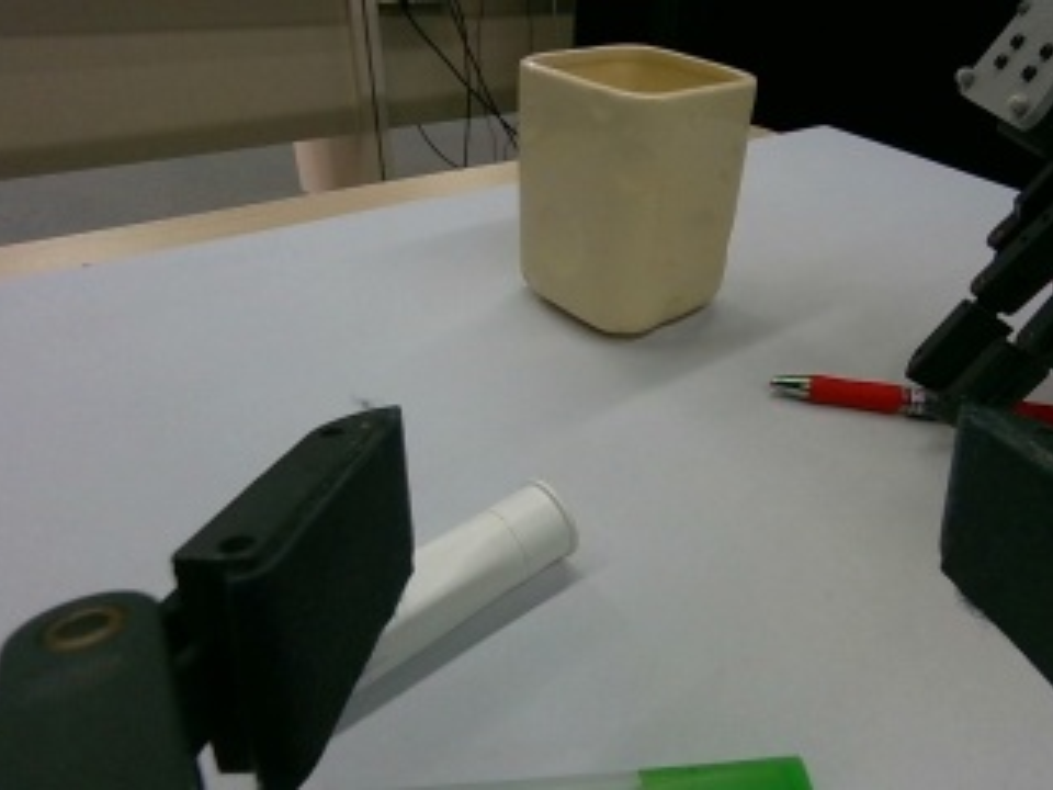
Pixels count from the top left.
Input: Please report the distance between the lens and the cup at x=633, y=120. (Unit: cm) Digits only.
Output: 27.0
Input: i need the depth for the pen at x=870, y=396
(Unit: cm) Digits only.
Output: 30.3
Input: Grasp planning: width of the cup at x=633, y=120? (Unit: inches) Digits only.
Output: 3.9
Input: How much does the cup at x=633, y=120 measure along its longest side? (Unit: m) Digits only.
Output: 0.141
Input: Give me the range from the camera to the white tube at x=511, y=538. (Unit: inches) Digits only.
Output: 8.1
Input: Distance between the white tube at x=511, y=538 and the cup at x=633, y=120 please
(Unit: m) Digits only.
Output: 0.163
